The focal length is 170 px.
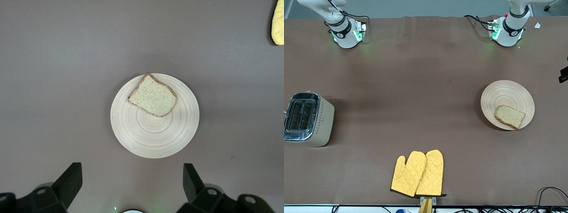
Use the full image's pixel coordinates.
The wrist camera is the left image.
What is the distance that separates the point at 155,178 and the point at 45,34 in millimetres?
659

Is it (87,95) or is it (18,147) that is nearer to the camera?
(87,95)

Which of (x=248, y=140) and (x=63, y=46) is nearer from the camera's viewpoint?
(x=63, y=46)

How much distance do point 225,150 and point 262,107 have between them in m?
0.206

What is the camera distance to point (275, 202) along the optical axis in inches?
28.14

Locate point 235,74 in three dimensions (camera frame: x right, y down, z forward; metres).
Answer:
(0.321, -0.118, 0.593)

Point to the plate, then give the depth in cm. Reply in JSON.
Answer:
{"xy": [151, 138], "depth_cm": 62.9}

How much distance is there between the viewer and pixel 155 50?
22.70 inches

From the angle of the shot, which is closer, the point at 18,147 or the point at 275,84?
the point at 275,84

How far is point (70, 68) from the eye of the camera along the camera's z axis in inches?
23.28

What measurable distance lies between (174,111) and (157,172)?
264mm

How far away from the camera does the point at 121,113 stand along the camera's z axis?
597 mm

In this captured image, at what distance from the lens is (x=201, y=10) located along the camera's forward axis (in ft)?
1.793

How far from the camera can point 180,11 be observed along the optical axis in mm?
548

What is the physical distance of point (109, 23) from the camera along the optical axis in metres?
0.556

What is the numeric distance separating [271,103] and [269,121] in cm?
6.8

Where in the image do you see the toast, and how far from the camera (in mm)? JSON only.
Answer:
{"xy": [153, 95], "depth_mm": 564}

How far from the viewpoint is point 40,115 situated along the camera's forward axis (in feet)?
2.070

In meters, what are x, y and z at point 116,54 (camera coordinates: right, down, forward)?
(-0.089, -0.183, 0.580)
